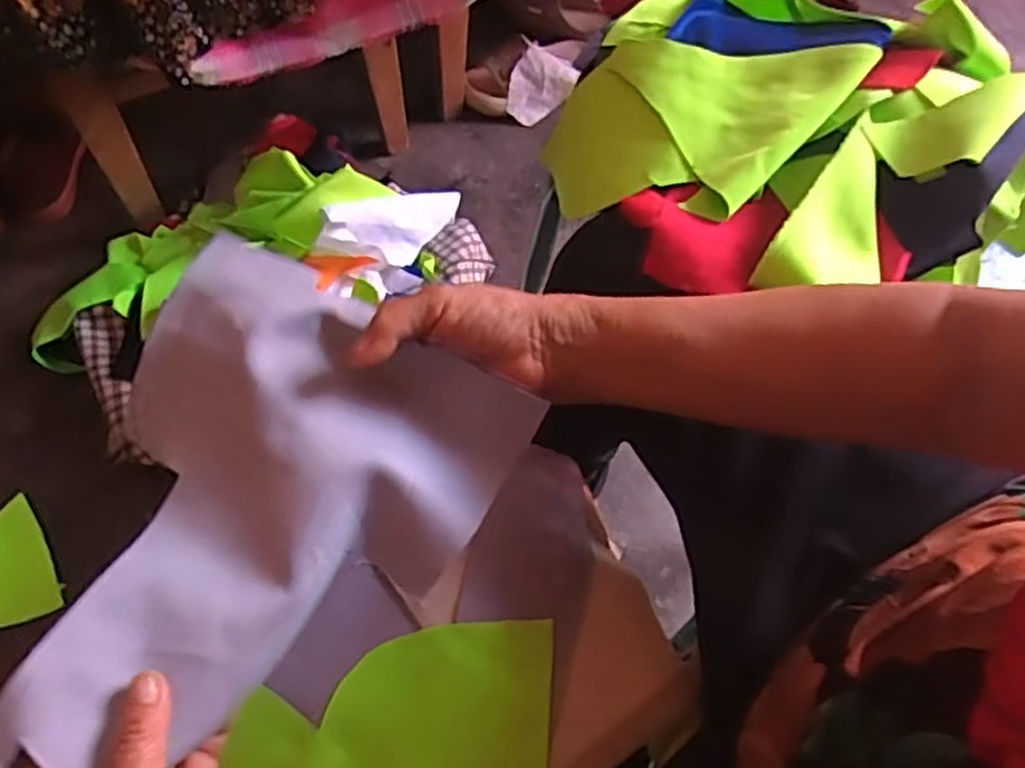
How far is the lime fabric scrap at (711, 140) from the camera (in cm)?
55.0
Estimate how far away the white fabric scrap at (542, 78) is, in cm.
119.9
